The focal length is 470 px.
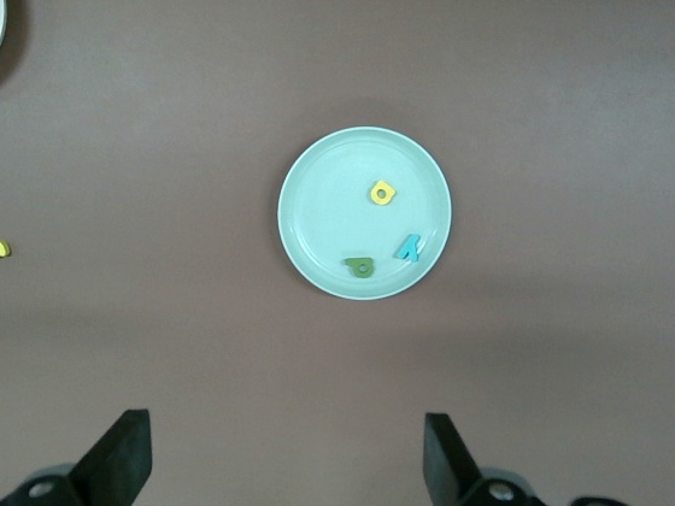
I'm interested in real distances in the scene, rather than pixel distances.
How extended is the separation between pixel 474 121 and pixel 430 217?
12.2cm

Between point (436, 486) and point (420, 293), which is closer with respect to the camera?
point (436, 486)

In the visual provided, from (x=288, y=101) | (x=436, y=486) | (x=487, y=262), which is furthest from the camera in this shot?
(x=487, y=262)

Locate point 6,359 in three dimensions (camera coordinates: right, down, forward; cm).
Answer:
(-42.3, 13.6, 57.7)

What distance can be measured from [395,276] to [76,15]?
469 mm

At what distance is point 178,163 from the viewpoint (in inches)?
21.30

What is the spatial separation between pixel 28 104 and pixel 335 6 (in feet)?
1.212

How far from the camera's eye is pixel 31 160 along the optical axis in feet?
1.752

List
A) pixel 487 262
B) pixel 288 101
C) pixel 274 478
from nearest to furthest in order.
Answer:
pixel 288 101 → pixel 487 262 → pixel 274 478

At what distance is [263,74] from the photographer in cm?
52.6

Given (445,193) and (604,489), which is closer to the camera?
(445,193)

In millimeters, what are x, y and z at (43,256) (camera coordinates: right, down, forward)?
(-359, 4, 555)

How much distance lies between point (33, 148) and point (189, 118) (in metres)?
0.189

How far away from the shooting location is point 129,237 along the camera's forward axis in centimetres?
55.5

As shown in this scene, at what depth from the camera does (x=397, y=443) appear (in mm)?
616

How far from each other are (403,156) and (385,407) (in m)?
0.320

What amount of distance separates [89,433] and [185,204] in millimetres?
333

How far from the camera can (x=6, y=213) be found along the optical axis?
544 mm

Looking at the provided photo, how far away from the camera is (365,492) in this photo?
0.627 meters

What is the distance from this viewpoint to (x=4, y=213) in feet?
1.785

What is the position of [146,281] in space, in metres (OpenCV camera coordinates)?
(-0.235, 0.035, 0.565)

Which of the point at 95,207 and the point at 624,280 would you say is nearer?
the point at 95,207

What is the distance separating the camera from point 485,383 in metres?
0.604
